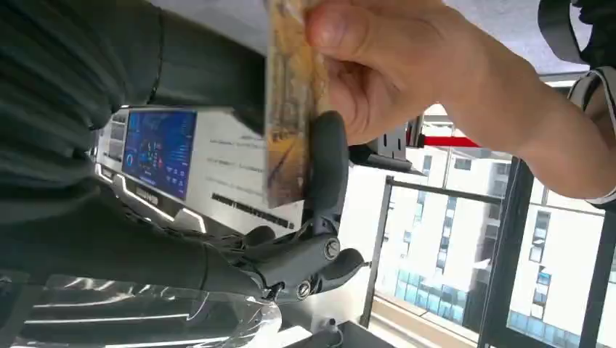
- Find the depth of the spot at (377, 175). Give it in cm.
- 396.3 cm
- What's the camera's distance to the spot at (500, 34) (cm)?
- 225.3 cm
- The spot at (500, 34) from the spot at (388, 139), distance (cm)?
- 174.1 cm
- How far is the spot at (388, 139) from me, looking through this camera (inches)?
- 47.9 in
